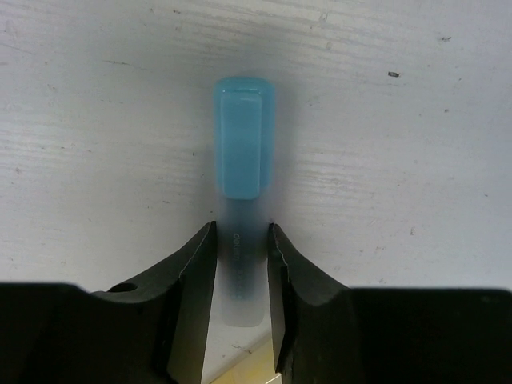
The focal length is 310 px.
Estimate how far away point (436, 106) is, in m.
0.127
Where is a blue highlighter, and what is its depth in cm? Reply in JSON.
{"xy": [244, 100], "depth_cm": 11.2}
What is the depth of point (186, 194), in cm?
14.3
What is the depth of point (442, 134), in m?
0.132
